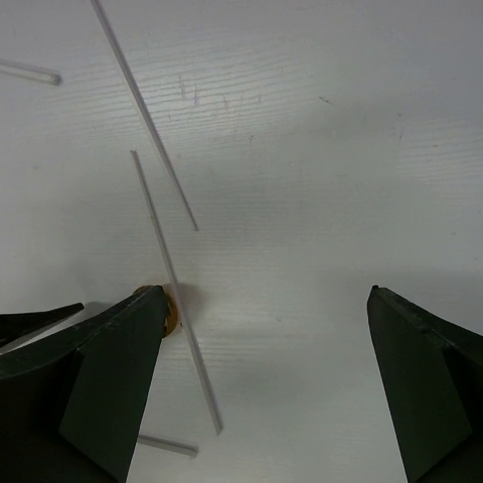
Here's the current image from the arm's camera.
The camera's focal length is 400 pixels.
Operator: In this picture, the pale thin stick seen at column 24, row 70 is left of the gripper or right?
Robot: Left.
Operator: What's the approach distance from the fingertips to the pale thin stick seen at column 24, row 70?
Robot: 21.2 centimetres.
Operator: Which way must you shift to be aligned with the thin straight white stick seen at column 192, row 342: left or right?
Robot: Left.
